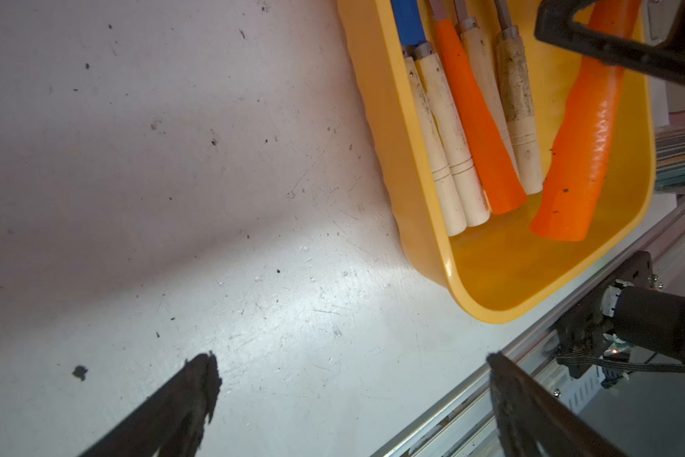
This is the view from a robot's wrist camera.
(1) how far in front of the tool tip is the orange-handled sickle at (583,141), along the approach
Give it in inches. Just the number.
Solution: 3.8
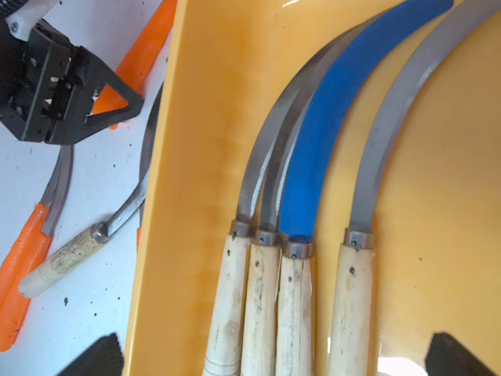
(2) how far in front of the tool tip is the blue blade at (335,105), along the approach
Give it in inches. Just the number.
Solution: 5.4
